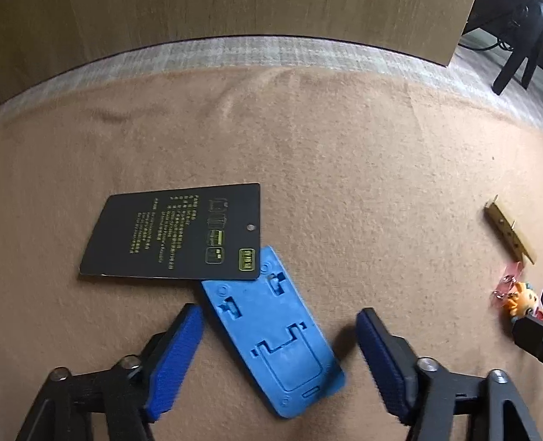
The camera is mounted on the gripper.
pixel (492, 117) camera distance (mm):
184
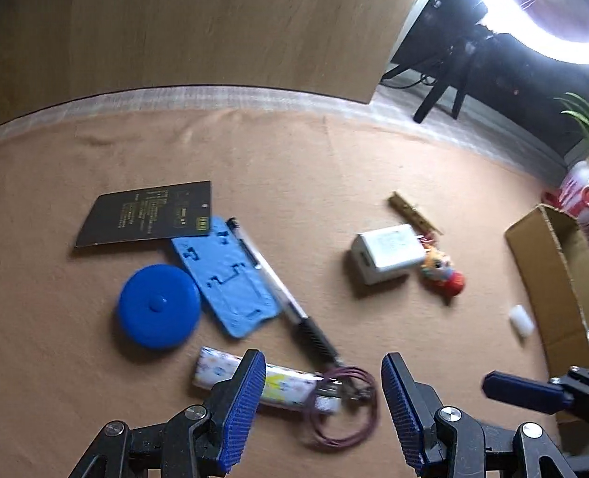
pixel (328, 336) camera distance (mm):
174
